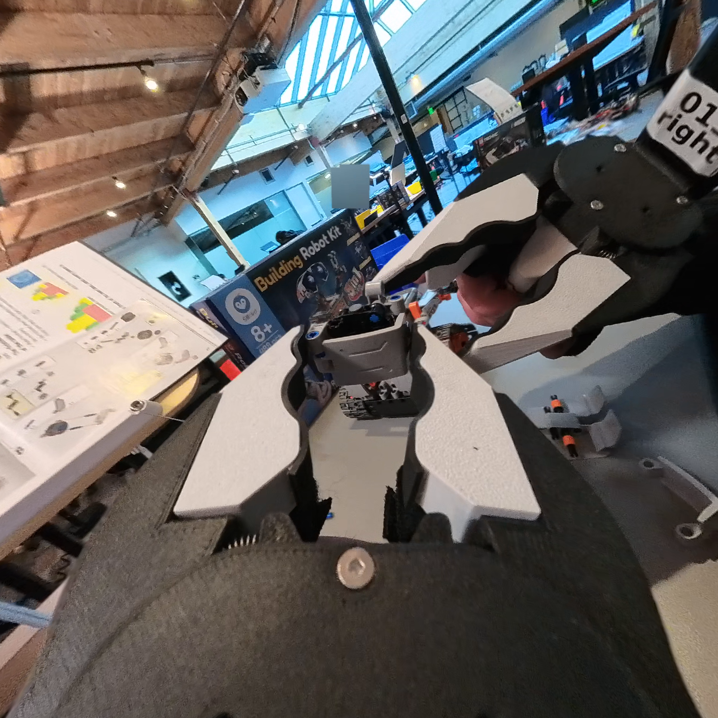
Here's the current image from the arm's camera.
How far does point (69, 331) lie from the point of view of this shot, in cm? 34.0 cm.
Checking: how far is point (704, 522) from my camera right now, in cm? 14.7 cm.
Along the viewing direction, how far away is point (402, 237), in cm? 76.1 cm.
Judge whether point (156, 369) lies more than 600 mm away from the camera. Nope.
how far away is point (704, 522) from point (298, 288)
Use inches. 17.1 in.
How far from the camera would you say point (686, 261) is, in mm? 139 mm.
